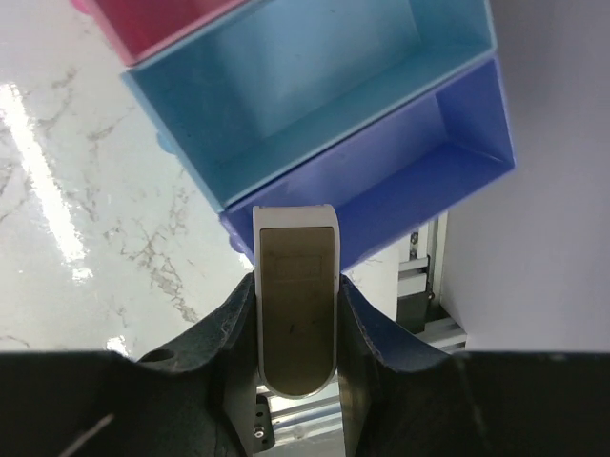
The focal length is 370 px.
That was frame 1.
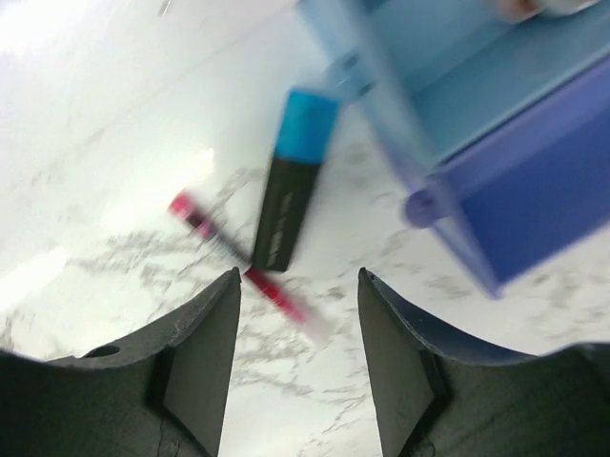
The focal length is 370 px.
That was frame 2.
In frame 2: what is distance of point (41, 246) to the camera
~21.3cm
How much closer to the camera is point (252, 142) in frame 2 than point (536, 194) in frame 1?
6.2cm
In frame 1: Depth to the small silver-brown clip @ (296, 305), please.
~12.2cm
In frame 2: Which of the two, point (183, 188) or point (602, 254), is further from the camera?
point (602, 254)
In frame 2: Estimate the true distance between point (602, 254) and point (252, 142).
~26.0cm
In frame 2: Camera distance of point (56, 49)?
~17.0cm
